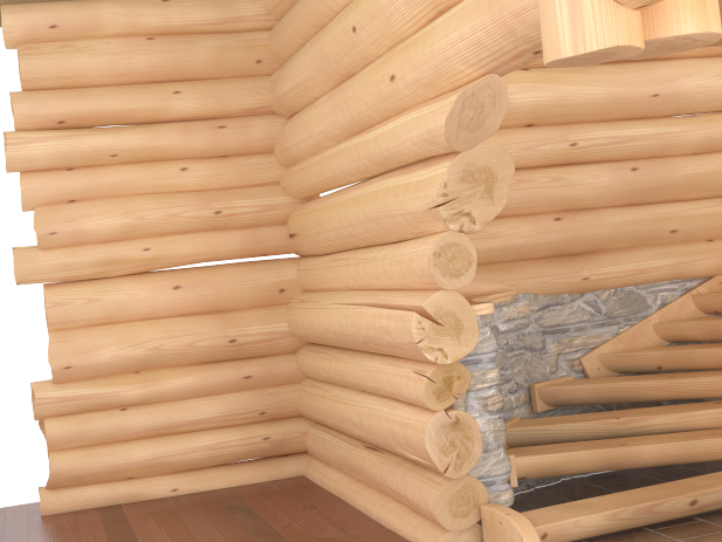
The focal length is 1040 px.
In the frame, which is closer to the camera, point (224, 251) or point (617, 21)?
point (617, 21)

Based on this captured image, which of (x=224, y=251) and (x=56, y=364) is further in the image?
(x=224, y=251)

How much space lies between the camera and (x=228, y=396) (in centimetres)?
922

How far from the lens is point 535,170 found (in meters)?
8.17

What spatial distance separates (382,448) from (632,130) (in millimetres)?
3172

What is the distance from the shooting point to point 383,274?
7236mm

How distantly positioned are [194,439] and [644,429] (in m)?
3.82

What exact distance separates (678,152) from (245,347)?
13.0 feet

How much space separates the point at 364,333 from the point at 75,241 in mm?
3014

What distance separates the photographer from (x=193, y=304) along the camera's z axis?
9133 millimetres

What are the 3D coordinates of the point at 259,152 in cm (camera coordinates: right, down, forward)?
(-92, -106, 930)

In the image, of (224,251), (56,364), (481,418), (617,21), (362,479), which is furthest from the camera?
(224,251)

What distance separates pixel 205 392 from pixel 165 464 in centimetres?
71

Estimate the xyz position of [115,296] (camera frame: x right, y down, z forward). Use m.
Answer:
(-2.14, 0.22, 8.90)

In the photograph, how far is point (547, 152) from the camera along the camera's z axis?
26.6ft

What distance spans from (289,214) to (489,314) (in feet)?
10.4

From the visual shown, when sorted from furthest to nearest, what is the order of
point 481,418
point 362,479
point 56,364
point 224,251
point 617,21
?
point 224,251, point 56,364, point 362,479, point 481,418, point 617,21

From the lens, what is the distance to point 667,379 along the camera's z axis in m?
7.76

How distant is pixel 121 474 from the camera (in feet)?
29.1

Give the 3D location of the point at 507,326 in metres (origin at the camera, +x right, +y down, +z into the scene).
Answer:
(1.10, 0.42, 7.98)

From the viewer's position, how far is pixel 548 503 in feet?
24.6

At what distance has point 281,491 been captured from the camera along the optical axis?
8778 millimetres
